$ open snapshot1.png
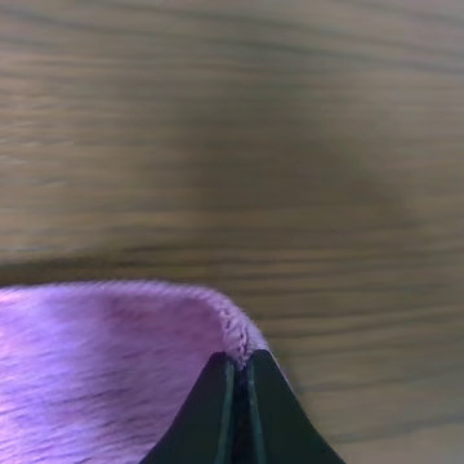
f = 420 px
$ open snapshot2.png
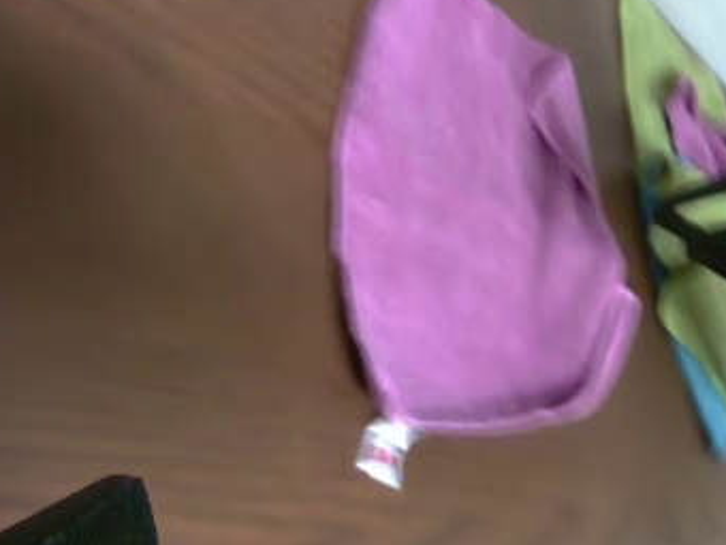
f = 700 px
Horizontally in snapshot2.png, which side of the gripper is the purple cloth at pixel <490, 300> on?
Right.
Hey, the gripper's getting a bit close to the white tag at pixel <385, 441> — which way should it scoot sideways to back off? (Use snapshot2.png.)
Right.
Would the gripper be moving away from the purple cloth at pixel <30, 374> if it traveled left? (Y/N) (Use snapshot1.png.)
N.
